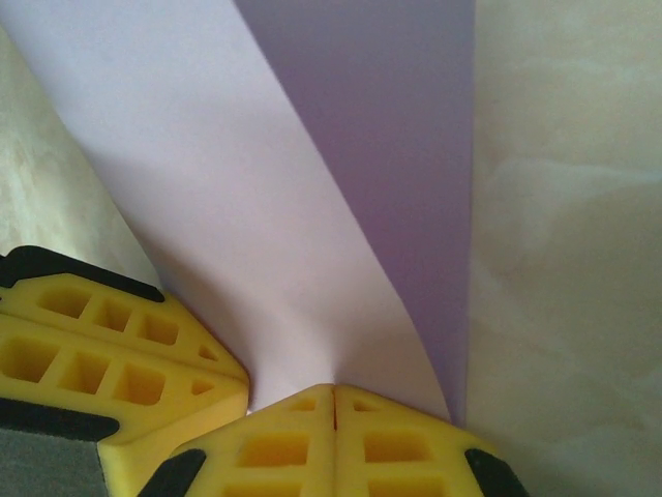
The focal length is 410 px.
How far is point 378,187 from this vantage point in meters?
0.077

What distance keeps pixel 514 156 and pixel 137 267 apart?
0.430ft

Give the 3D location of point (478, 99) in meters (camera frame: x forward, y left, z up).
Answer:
(0.064, -0.023, 0.024)

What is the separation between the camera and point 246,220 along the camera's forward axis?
0.335 ft

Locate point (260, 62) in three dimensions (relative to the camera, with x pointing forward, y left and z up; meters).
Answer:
(0.090, 0.016, 0.042)

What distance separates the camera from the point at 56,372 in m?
0.085

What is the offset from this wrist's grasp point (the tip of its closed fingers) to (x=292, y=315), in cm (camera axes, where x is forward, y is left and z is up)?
(0.5, 1.0, 2.0)

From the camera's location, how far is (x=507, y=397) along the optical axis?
2.73 inches

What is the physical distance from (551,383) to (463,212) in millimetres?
31

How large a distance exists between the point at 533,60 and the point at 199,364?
9.9 centimetres

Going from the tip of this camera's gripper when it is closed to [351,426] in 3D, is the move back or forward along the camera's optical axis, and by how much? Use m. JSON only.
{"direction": "back", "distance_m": 0.022}

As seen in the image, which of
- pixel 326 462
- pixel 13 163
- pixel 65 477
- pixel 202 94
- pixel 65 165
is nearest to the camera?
pixel 326 462

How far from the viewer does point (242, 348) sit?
114 mm

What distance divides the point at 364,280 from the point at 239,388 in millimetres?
50

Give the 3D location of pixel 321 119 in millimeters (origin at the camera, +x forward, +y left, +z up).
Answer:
(82, 2, 27)

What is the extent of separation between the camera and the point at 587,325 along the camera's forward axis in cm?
6.0

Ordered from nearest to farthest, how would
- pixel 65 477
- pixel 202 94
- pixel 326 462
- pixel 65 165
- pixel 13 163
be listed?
pixel 326 462 → pixel 65 477 → pixel 202 94 → pixel 65 165 → pixel 13 163

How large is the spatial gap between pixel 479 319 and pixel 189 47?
95 millimetres

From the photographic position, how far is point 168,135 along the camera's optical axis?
11.7cm

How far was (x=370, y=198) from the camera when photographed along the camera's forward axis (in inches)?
3.10

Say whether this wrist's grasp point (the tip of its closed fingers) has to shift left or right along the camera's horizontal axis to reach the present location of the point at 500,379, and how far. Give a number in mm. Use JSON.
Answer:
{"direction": "right", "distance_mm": 28}

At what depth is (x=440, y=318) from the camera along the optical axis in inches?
2.93

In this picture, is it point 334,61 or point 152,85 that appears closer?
point 334,61

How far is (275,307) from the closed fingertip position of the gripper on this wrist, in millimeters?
27

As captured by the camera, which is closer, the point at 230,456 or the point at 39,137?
the point at 230,456

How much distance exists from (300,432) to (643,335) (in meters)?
0.054

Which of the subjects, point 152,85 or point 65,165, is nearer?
point 152,85
